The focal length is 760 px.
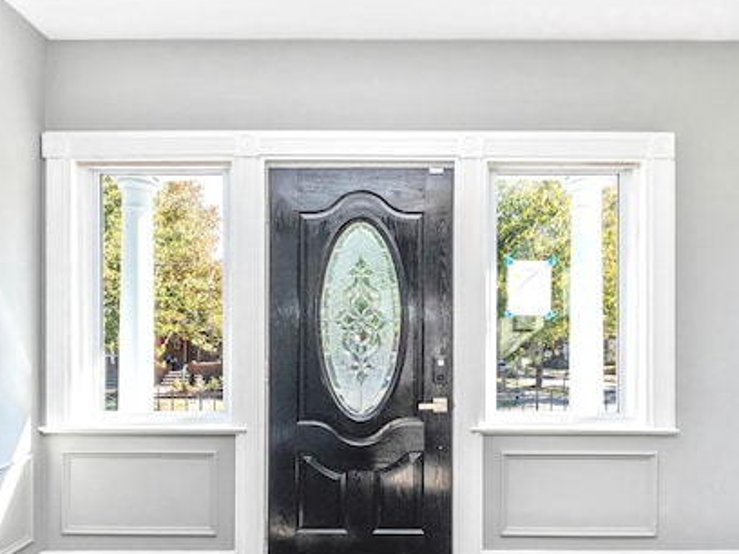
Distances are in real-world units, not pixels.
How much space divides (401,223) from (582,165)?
0.95 m

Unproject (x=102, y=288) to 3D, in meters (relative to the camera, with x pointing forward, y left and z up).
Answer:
(3.90, 1.37, -0.06)

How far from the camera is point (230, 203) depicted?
380 centimetres

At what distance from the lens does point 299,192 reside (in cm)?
382

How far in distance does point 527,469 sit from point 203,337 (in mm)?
1769

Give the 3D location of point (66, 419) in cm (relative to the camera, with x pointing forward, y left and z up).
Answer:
(371, 150, -71)

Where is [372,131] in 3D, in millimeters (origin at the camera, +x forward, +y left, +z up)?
(3771, -14, 709)

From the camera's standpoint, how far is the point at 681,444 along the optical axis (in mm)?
3661

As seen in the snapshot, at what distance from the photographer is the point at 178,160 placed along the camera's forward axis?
3.80 meters

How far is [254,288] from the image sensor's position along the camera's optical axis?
3.72 metres

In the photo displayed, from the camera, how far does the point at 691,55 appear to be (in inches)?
150

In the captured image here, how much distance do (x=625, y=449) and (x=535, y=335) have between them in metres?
0.71

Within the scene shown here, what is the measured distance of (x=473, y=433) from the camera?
144 inches

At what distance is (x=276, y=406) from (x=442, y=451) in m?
0.86

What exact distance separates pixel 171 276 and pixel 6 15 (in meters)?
1.36

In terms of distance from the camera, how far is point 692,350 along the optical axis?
369 cm

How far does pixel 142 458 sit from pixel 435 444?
146cm

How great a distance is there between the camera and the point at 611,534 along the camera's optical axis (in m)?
3.62
